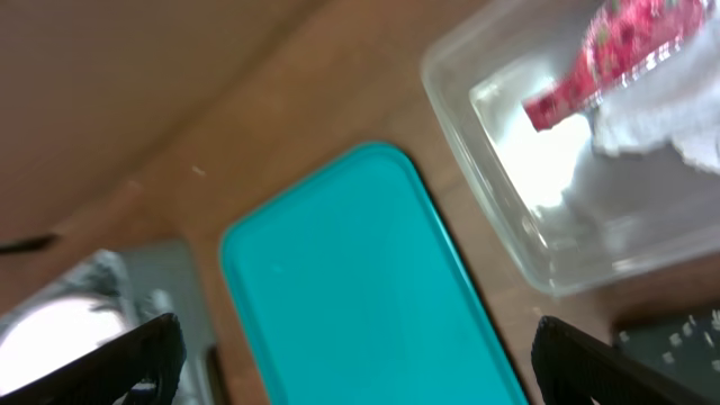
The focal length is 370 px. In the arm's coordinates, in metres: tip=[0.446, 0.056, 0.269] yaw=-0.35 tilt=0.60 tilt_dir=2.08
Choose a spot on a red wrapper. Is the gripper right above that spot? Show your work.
Red wrapper: pixel (638, 32)
Where the gripper would land: (495, 225)
Error right in the picture: about 0.097 m
Error up in the picture: about 0.145 m
Picture right, in the arm's axes = (cos(yaw), sin(yaw)) = (cos(-0.35), sin(-0.35)) = (0.939, -0.343)
Picture up, in the arm's axes = (-sin(yaw), cos(yaw)) = (0.343, 0.939)
Move = error right * picture right + error up * picture up = 0.097 * (0.939, -0.343) + 0.145 * (0.343, 0.939) = (0.141, 0.103) m
Goal = tip + move = (0.446, 0.056) + (0.141, 0.103) = (0.587, 0.159) m
Length of the move = sqrt(0.141^2 + 0.103^2) = 0.175 m
Lined up (within 0.02 m)? 0.175 >= 0.02, so no
